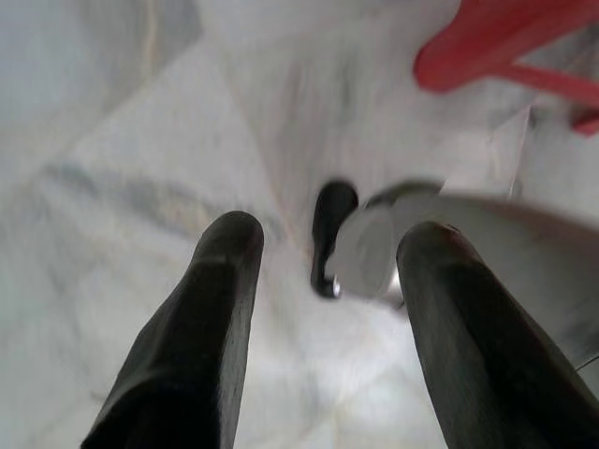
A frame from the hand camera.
Q1. Can you tell how far the surface at (542, 340) is from the camera? Give it in cm.
A1. About 6.2 centimetres.

Q2. Tell me which of the surface at (108, 50) and the surface at (521, 326) is more distant from the lens.
A2. the surface at (108, 50)

Q3. Camera-wise, the surface at (198, 17) or the surface at (328, 418), which is closer?
A3. Closer: the surface at (198, 17)

Q4. What's the camera depth reading for the surface at (132, 55)? Give it in cm.
A4. The surface at (132, 55) sits about 57.1 centimetres away.

Q5. Tell me the distance from the camera to the surface at (139, 29). Give it in cm.
A5. The depth is 56.6 centimetres.

